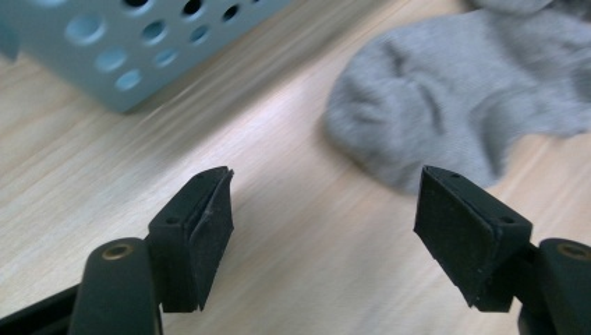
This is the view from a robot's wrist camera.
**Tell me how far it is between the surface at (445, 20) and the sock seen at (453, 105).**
Just about 0.047 metres.

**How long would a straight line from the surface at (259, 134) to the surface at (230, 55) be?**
approx 0.039 metres

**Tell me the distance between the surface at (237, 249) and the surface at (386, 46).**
It comes to 0.103 metres.

